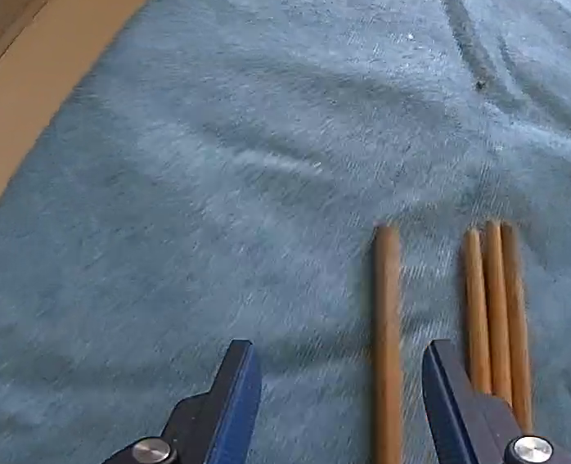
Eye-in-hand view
<question>Which is closer to the camera if you compare the blue cloth at column 348, row 70 and the single chopstick at column 386, row 373? Answer in a sentence.</question>
<answer>The blue cloth at column 348, row 70 and the single chopstick at column 386, row 373 differ in depth, and the closer of them is the single chopstick.</answer>
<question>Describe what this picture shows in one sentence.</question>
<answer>Two dark gripper fingers reach over a wrinkled blue cloth on which one wooden stick lies apart from a group of three others.</answer>
<question>Determine whether the spot at column 51, row 42 is positioned farther from the camera than the spot at column 51, row 367.</question>
<answer>yes</answer>
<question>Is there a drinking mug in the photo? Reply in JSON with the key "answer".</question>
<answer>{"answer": "no"}</answer>
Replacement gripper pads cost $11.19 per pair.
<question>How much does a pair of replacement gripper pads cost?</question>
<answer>A pair of replacement gripper pads costs $11.19.</answer>
